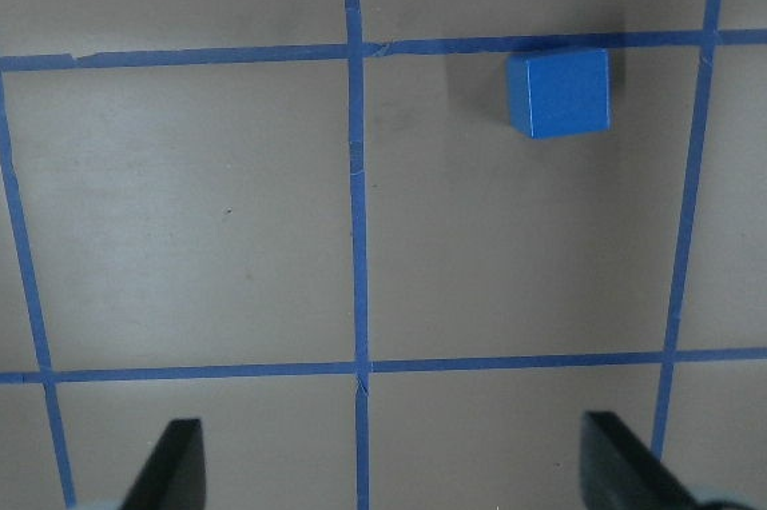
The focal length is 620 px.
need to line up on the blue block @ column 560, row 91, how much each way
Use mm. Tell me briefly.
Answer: Approximately 119 millimeters right and 107 millimeters up.
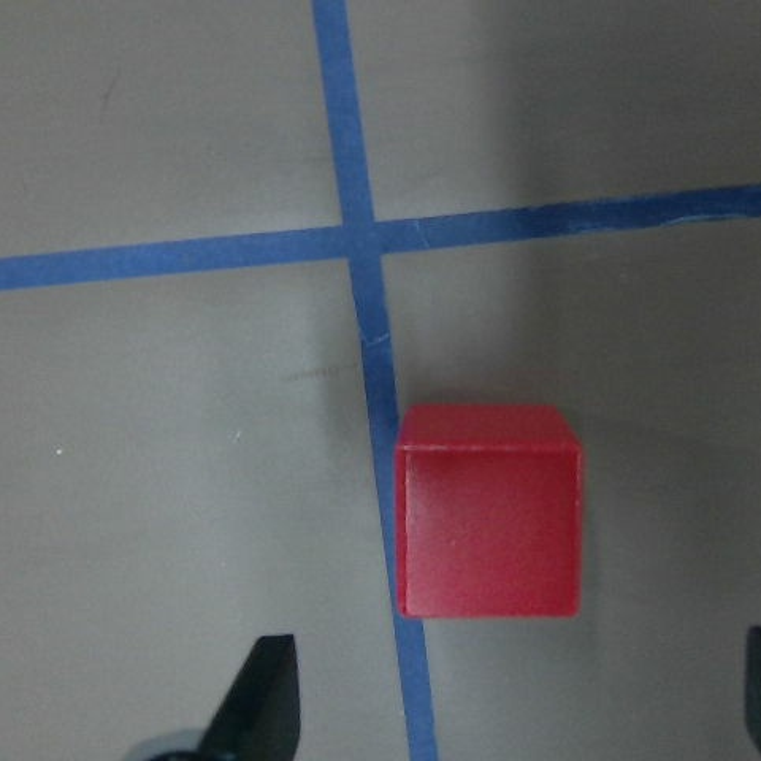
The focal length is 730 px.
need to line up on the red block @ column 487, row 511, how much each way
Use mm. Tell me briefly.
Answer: Approximately 6 millimeters left and 25 millimeters up.
